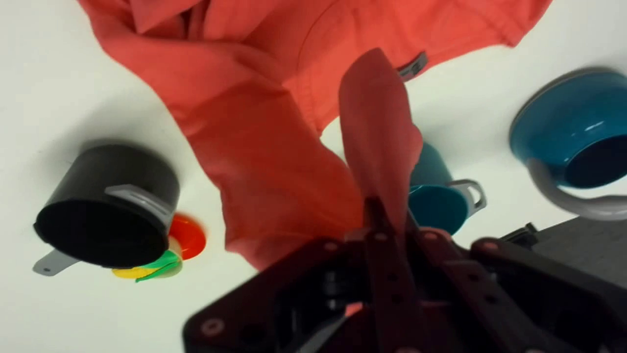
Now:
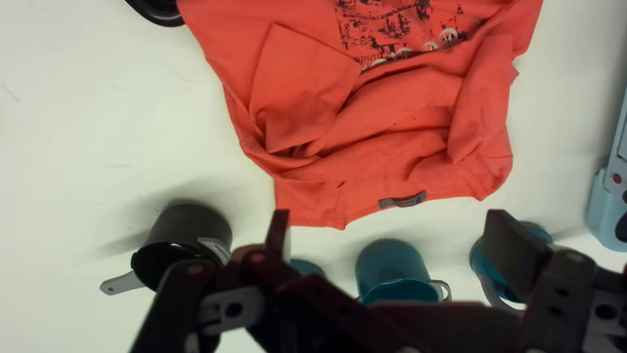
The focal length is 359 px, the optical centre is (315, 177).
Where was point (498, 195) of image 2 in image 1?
[542, 33]
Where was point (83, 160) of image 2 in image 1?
out of view
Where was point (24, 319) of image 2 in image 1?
[13, 309]
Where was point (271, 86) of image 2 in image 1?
out of view
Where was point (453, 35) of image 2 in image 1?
out of view
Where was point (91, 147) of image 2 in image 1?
out of view
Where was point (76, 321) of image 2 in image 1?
[65, 302]
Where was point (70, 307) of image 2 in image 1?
[49, 290]
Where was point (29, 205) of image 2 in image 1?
out of view
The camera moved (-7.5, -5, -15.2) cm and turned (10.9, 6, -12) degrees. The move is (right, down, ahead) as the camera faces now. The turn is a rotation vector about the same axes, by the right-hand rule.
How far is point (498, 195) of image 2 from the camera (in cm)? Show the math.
Same point in image 1: (542, 33)
Lens distortion: small
Corrected for the turn = (542, 33) rotated by (-10.9, -6, 12) degrees = (500, 154)
Shift in y = 154 - 195 = -41 px
Pixels from centre = 154 - 177 = -23 px
Depth = (focal length × move down - pixels from centre × move ahead) / shift = (359 × (-5) - (-23) × (-15.2)) / (-41) = (-1795 - 349.6) / (-41) = -2144.6 / (-41) = 52.3 cm
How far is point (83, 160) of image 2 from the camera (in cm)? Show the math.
Same point in image 1: out of view, so can't triangulate
Estimated depth ≈ 46.0 cm
